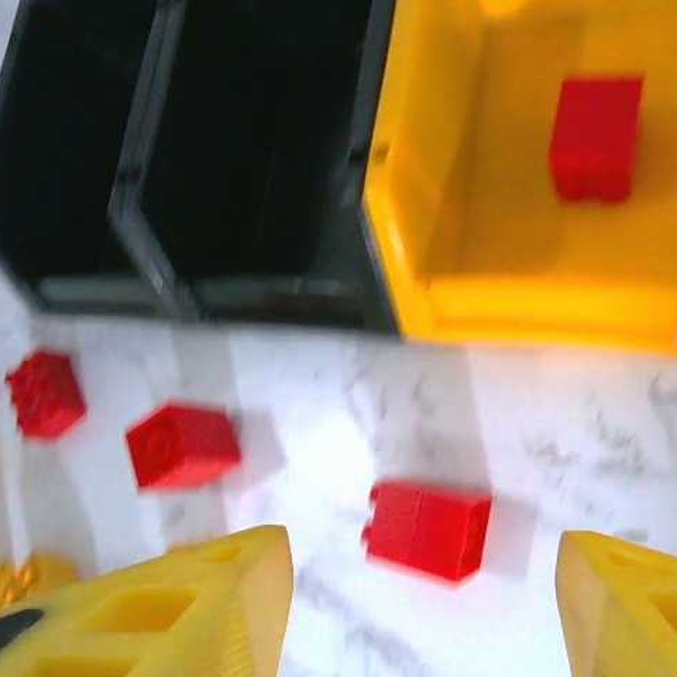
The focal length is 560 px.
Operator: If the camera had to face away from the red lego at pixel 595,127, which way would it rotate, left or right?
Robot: left
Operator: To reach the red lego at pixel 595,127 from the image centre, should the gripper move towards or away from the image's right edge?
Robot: towards
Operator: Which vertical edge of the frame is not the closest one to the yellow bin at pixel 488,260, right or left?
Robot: left
